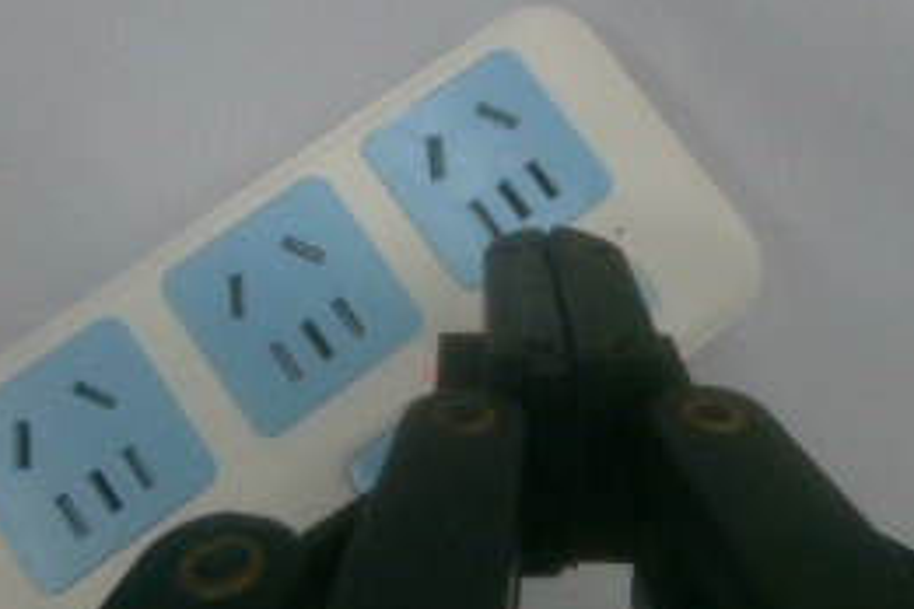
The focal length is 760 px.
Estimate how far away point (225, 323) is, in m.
0.13
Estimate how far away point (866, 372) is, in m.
0.17
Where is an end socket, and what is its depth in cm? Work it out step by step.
Location: (492, 166)
Edge pixels: (411, 222), (561, 112)
Apparent size = √((561 − 411)² + (222 − 112)²) = 186 px
Physical size ≈ 3.4 cm
Depth = focal length × physical size ÷ apparent size = 760 × 3.4 ÷ 186 = 13.9 cm
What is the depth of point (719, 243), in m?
0.14
